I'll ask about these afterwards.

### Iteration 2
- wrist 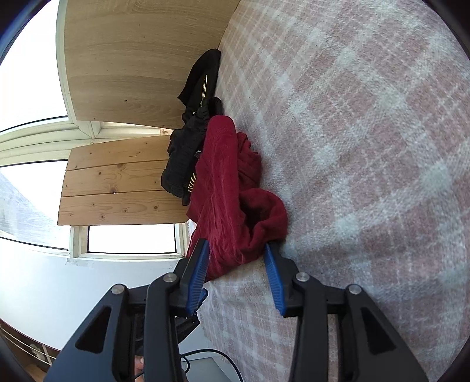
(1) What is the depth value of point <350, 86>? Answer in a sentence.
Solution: Point <350, 86> sits about 0.064 metres away.
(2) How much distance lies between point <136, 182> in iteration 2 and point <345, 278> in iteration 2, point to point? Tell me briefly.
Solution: About 0.483 metres apart.
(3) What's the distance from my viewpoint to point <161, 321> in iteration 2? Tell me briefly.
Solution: 0.050 metres from the camera.

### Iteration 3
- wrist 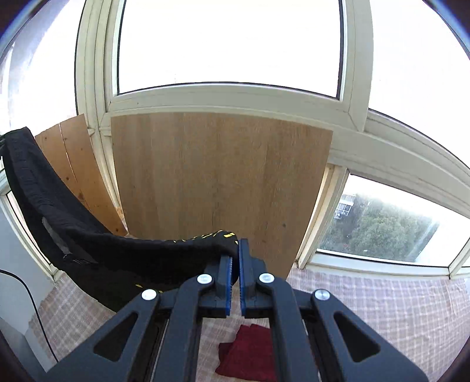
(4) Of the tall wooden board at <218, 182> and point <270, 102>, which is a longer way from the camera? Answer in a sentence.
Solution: The tall wooden board at <218, 182> sits farther back.
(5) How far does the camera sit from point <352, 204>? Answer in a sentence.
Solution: I'd say 0.418 metres.
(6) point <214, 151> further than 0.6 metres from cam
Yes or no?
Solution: no
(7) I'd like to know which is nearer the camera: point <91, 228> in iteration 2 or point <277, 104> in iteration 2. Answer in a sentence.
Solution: Point <277, 104> in iteration 2 is closer to the camera.
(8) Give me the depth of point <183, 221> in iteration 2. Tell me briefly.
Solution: Estimated at 0.426 metres.
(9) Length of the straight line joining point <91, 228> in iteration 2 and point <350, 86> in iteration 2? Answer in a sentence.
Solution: I get 0.622 metres.
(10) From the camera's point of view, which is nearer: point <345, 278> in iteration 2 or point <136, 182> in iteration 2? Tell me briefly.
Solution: Closer: point <345, 278> in iteration 2
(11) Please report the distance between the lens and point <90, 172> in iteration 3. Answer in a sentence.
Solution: Point <90, 172> in iteration 3 sits about 0.426 metres away.
